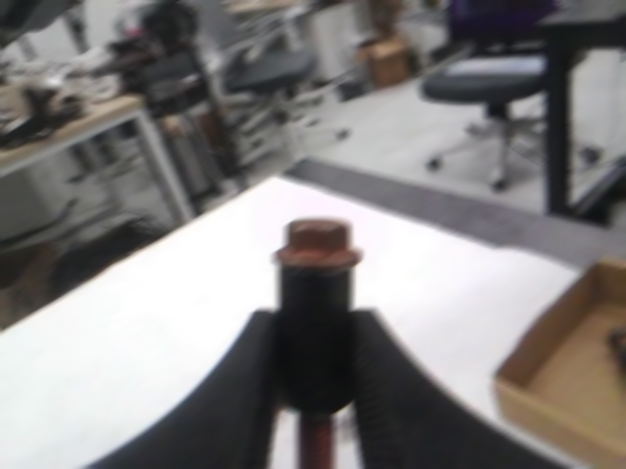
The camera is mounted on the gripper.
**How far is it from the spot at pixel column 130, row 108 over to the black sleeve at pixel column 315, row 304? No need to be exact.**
Estimated: 6 ft.

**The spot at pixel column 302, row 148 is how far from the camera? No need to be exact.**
Around 9 ft.

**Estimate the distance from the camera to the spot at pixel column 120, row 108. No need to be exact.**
The spot at pixel column 120, row 108 sits about 5 ft away.

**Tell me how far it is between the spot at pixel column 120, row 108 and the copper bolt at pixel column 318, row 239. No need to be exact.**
6 ft or so.

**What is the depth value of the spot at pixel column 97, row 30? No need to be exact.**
I'd say 10 ft.

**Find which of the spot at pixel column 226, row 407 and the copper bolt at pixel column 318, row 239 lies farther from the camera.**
The copper bolt at pixel column 318, row 239 is farther.

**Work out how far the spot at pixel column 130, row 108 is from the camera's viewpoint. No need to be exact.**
I'd estimate 5 ft.

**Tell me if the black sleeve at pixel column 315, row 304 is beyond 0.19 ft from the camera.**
Yes.

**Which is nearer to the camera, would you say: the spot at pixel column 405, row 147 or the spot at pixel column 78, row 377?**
The spot at pixel column 78, row 377, I think.

